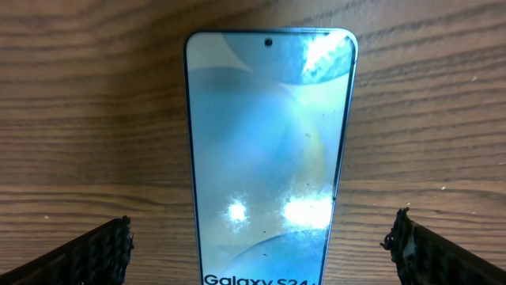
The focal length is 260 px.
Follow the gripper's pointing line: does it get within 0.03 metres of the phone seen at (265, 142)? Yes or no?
yes
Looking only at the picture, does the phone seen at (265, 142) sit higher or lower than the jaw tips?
higher
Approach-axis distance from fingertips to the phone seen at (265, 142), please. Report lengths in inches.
1.6
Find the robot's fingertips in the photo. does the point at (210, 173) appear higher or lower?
higher
